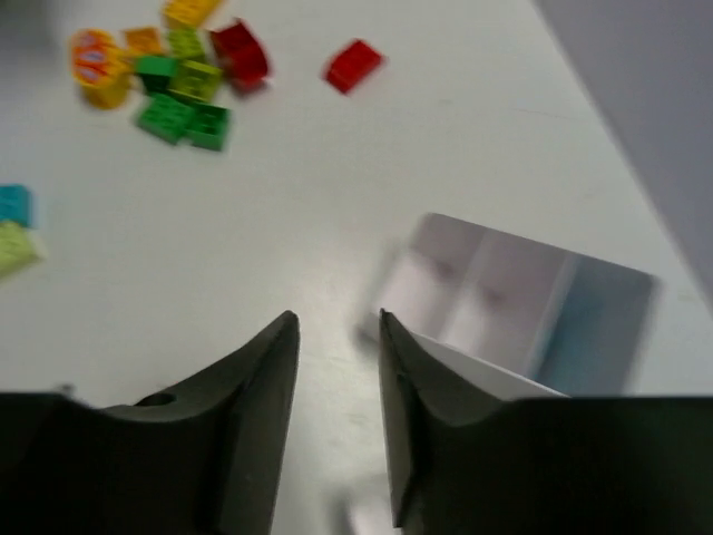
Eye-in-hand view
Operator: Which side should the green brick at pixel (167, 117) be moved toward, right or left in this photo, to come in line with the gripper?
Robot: Right.
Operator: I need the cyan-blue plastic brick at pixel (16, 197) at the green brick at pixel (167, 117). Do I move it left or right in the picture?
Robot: Right.
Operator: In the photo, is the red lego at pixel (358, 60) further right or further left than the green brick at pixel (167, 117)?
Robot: Right.
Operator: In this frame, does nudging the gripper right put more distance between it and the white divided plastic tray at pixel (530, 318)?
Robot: No.
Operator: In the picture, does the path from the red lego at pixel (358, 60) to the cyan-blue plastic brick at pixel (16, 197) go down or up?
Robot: Down.
